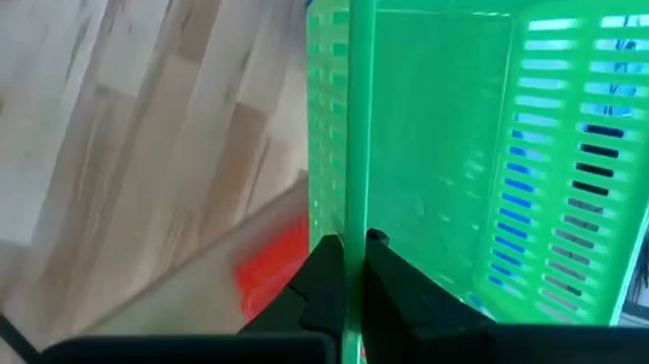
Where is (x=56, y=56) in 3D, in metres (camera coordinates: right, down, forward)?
(-0.217, -0.102, 0.307)

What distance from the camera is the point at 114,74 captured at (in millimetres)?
332

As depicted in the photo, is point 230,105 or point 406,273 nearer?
point 406,273

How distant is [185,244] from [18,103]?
0.600 feet

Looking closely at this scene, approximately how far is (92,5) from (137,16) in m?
0.035

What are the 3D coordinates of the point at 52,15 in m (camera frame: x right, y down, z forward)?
(-0.217, -0.133, 0.303)

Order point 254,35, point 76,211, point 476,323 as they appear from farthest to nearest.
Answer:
point 254,35
point 76,211
point 476,323

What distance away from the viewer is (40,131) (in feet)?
1.004

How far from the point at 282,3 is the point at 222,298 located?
1.028 ft

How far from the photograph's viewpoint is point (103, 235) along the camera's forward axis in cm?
34.1

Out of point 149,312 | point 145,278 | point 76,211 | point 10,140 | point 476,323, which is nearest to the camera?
point 476,323

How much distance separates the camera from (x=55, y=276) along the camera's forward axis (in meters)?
0.322

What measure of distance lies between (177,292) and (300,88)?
10.79 inches

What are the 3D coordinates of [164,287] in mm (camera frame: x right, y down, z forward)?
(-97, 64, 233)

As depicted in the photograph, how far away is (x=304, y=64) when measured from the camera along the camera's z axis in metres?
0.439

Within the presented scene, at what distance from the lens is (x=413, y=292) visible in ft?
0.238

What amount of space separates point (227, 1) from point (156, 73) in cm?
10.1

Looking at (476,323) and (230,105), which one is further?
(230,105)

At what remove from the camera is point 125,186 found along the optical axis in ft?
1.137

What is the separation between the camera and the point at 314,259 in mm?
88

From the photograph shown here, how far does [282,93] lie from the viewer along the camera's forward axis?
16.86 inches

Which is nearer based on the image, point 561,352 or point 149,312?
point 561,352

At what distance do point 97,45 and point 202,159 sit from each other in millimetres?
132
